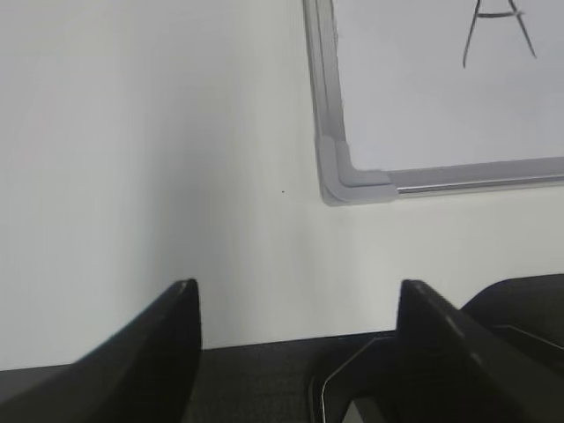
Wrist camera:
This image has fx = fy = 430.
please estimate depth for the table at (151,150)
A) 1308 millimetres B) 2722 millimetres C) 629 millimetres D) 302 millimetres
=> D) 302 millimetres
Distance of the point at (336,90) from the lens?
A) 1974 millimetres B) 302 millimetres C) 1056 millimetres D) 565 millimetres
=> B) 302 millimetres
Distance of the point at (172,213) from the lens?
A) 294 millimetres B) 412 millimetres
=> A) 294 millimetres
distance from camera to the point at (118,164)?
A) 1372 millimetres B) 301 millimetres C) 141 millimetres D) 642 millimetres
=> B) 301 millimetres
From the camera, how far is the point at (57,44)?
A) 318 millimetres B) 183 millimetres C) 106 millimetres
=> A) 318 millimetres
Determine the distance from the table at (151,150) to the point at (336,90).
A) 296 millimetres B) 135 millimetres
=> B) 135 millimetres
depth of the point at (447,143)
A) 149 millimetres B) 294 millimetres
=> B) 294 millimetres
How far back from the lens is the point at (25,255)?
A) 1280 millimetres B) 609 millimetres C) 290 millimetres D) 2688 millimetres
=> C) 290 millimetres
